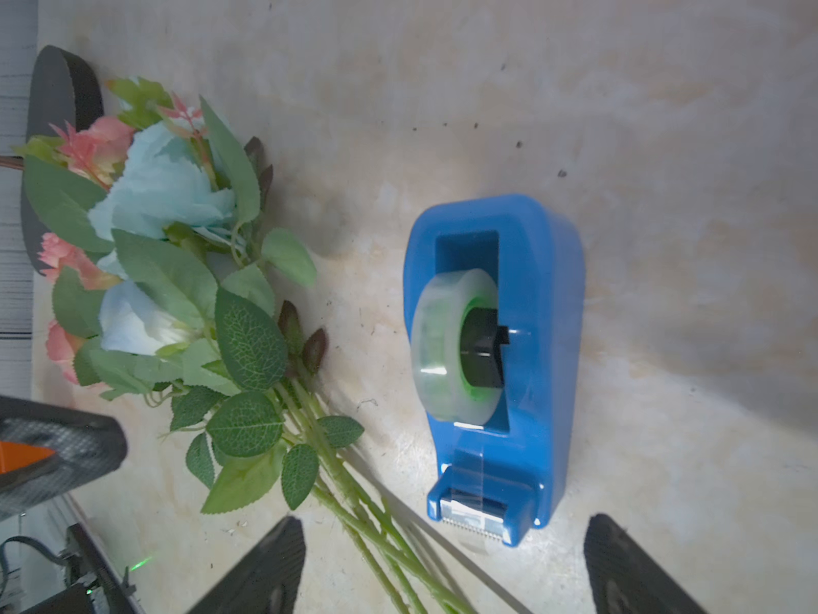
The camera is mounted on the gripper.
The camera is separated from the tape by 4 in.
